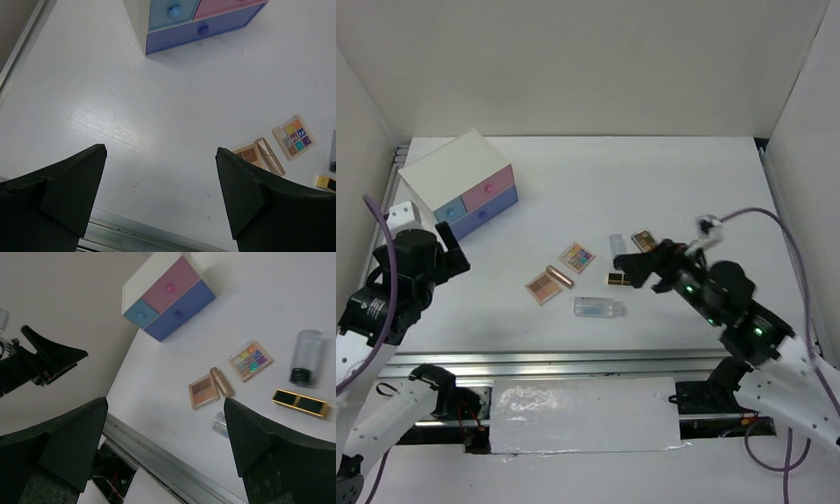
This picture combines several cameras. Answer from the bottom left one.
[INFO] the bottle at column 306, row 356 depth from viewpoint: 33.1 centimeters
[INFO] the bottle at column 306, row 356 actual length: 9.8 centimeters
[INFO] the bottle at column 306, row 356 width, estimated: 4.5 centimeters
